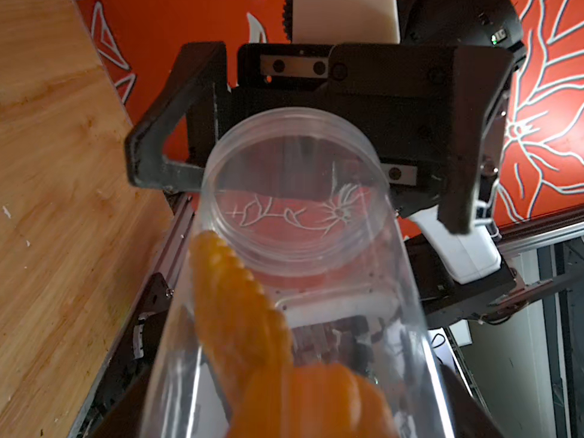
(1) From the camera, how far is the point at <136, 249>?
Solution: 56.4 cm.
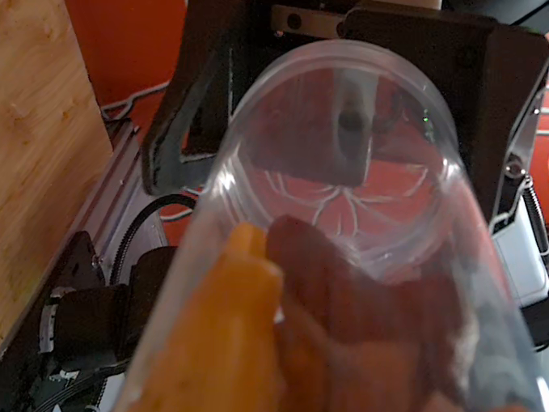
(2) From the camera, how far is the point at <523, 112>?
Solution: 15.1 cm.
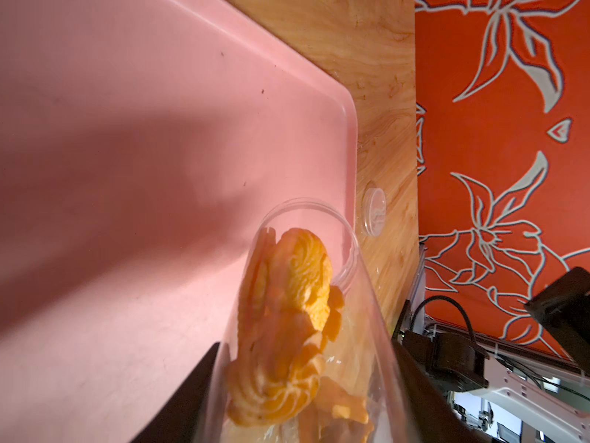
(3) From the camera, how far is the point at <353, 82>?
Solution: 28.5 cm.
